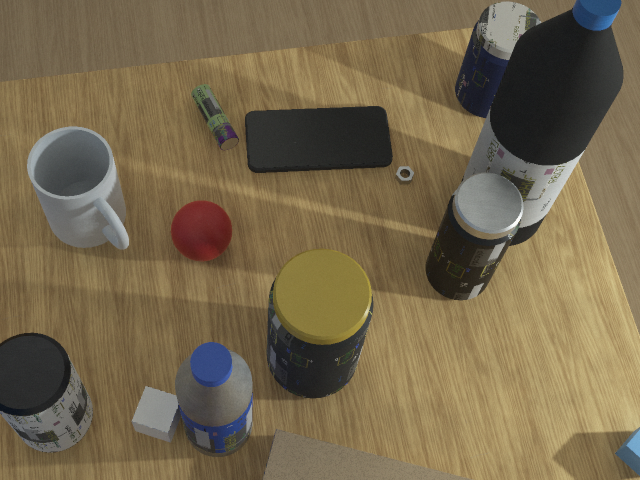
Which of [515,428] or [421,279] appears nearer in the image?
[515,428]

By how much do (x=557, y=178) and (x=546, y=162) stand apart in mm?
37

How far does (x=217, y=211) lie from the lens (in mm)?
878

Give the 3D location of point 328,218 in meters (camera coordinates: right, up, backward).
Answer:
(0.008, 0.021, -0.939)

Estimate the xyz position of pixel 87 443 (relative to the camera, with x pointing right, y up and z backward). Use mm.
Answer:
(-200, -175, -829)

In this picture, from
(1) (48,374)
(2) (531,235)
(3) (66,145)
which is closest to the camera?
(1) (48,374)

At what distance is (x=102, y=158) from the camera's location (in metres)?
0.887

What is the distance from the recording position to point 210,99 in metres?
0.967

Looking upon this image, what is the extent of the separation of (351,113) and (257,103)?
98 millimetres

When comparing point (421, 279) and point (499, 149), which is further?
point (421, 279)

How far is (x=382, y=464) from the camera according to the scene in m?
0.814

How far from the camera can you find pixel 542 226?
0.950 metres

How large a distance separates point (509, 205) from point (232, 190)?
0.944 feet

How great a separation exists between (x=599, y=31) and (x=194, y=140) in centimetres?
43.3

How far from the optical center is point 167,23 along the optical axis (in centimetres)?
201.9

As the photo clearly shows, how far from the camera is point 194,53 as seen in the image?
1990 mm

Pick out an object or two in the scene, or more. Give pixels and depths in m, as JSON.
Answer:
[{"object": "ball", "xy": [201, 230], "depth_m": 0.865}]

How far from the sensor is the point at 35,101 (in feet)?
3.206
